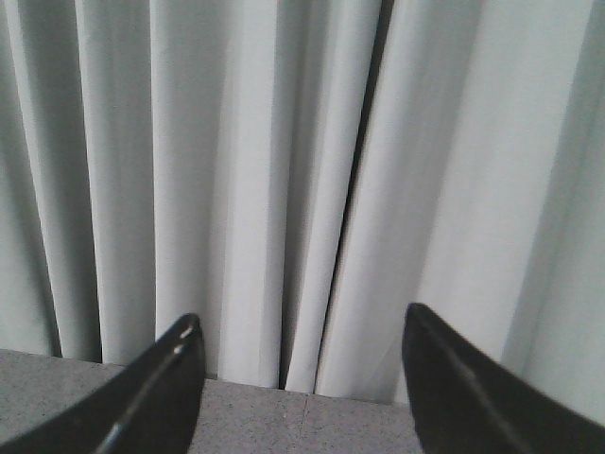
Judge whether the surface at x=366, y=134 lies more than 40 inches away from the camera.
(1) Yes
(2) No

(2) No

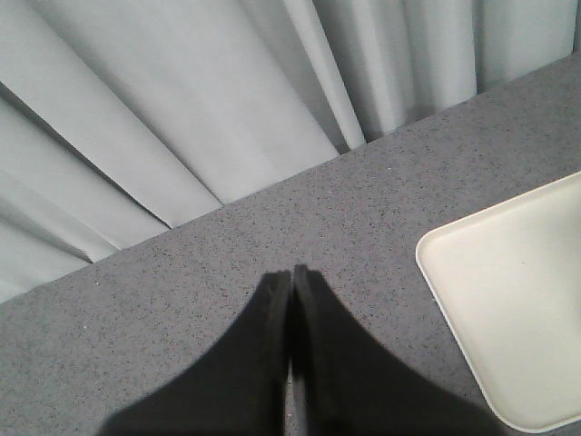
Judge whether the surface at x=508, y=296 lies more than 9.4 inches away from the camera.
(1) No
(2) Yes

(2) Yes

